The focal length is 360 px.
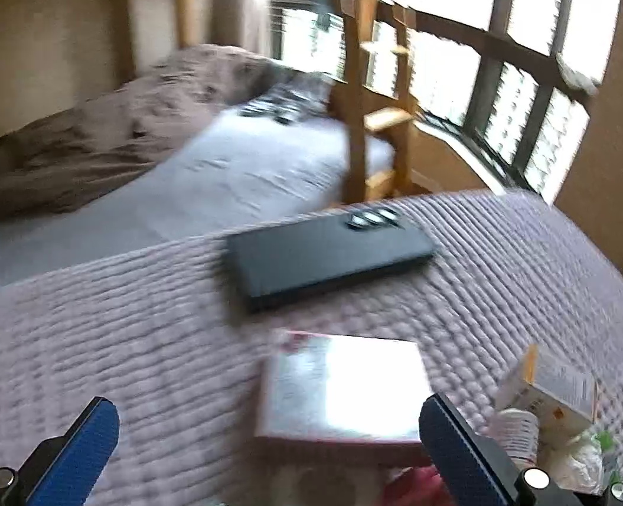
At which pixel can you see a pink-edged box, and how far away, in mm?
(338, 387), 152 mm

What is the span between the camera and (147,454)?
139 millimetres

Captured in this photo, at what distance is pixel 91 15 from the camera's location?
144.0 cm

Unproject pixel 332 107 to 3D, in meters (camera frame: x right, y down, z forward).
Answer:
(0.111, -0.673, 1.591)

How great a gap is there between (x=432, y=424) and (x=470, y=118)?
207.2 centimetres

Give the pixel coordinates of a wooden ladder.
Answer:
(373, 72)

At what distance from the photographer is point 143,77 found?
1.674 m

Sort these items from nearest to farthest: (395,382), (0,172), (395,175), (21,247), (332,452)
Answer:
(332,452), (395,382), (21,247), (0,172), (395,175)

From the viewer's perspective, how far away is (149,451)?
5.51 inches

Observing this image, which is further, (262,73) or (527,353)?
(262,73)

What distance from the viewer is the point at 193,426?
0.154 metres

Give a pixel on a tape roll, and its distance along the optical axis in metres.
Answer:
(322, 499), 0.125 metres

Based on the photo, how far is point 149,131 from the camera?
1.262m

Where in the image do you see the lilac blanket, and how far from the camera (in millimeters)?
(92, 344), 180 millimeters

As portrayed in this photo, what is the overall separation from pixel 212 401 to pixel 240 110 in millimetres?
1632

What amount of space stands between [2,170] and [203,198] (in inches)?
33.65

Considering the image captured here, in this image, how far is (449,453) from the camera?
0.269ft

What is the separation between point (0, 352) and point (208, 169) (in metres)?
1.065

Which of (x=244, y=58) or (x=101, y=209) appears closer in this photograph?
(x=101, y=209)

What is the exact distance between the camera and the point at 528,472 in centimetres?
6.1

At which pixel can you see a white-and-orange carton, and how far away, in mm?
(551, 391), 150 mm

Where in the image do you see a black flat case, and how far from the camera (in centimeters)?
(329, 261), 23.5 centimeters

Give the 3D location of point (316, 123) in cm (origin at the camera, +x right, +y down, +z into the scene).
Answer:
(3.5, -57.1, 153.7)
